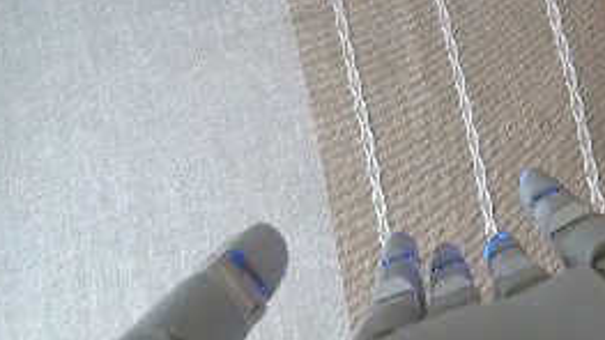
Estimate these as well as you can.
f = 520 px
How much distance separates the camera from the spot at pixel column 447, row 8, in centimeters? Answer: 50.5 centimetres.
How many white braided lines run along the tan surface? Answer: There are three white braided lines.
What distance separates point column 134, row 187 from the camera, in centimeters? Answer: 62.2 centimetres.
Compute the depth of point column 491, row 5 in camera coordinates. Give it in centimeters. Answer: 48.9 centimetres.
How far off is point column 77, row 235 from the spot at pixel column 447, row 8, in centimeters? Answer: 46.0 centimetres.
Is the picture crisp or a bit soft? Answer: A bit soft and low in detail.
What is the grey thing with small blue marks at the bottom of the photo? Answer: It is a robotic hand with its fingers spread.
